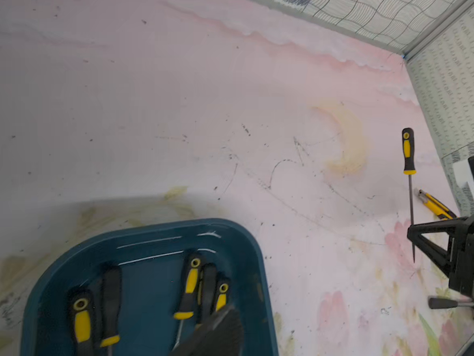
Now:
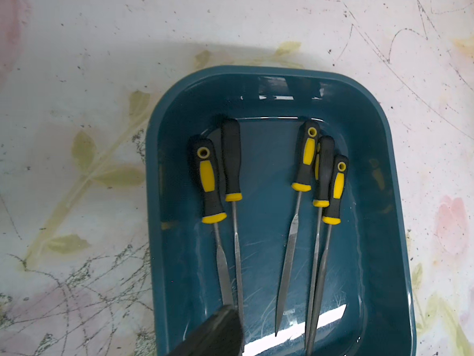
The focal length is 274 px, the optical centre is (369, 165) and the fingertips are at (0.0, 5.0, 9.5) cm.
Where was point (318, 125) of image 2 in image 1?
[202, 255]
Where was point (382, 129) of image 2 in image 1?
[256, 256]
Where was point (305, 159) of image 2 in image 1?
[188, 288]
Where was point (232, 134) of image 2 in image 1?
[113, 281]
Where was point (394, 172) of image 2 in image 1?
[266, 289]
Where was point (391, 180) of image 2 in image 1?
[264, 296]
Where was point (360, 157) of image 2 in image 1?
[242, 275]
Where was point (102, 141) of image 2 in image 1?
out of view
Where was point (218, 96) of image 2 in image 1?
[102, 252]
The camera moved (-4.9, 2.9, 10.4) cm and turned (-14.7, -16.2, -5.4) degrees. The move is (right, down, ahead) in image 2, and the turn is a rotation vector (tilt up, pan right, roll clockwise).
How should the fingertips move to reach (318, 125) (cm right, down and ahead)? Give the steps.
Match in image 1: (202, 255)
Lens distortion: small, but non-square pixels can throw off triangulation
Depth by eye ~ 25.9 cm
Right of the camera ~ -4.8 cm
Down from the camera ~ -3.5 cm
Offset = (right, down, depth) - fingertips = (-4.8, -3.5, 25.9) - (0.0, 5.0, 9.5) = (-4.8, -8.5, 16.4) cm
Is that point where the fingertips would close? no
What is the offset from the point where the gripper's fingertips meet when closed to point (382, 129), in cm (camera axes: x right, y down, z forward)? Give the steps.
Match in image 1: (256, 256)
Lens distortion: small
Without the rotation = (256, 256) rotated by (14.7, 16.2, 5.4) degrees = (338, 172)
Shift in x = 338 - 382 = -44 px
Pixels from centre = 338 - 369 = -31 px
Depth = (focal length * move right - pixels from centre * move ahead) / shift = (274 * (-4.9) - (-31) * 10.4) / (-44) = (-1342.6 - (-322.4)) / (-44) = -1020.2 / (-44) = 23.2 cm
Right of the camera ~ 1.0 cm
Down from the camera ~ -2.8 cm
Offset = (right, down, depth) - fingertips = (1.0, -2.8, 23.2) - (0.0, 5.0, 9.5) = (1.0, -7.8, 13.7) cm
Is that point where the fingertips would close? no
